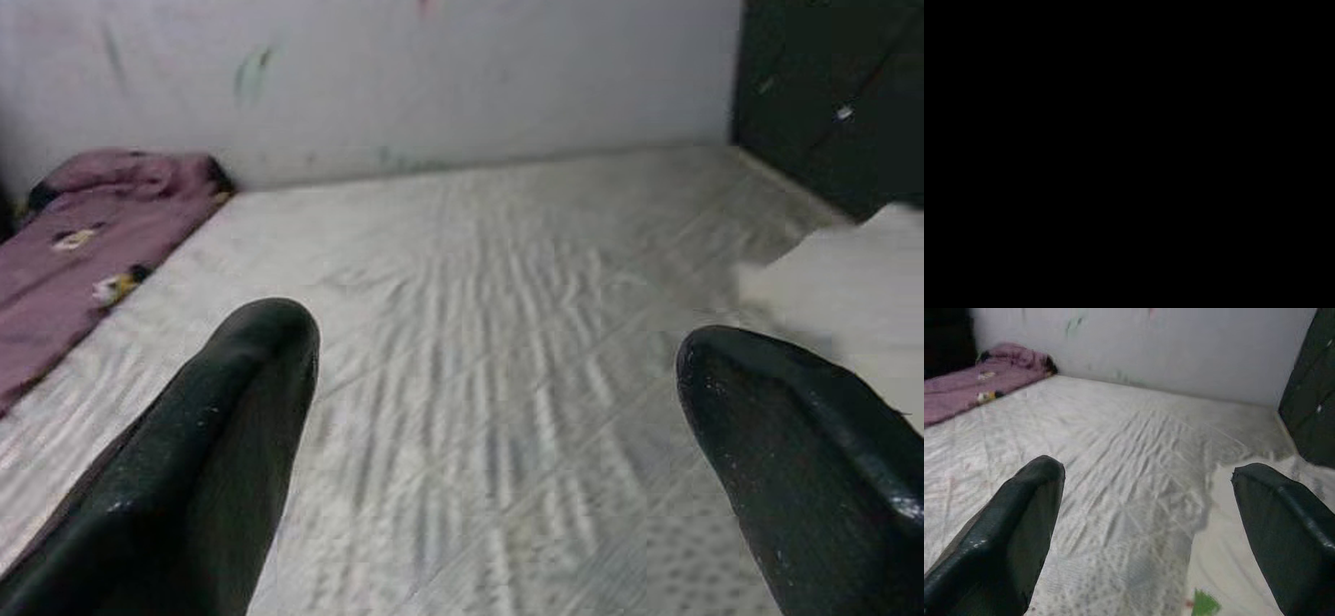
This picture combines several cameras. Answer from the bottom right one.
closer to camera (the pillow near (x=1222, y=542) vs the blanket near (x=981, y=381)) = The pillow
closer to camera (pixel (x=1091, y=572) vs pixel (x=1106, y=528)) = Pixel (x=1091, y=572)
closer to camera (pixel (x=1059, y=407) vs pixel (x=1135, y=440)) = Pixel (x=1135, y=440)
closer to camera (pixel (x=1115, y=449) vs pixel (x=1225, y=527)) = Pixel (x=1225, y=527)
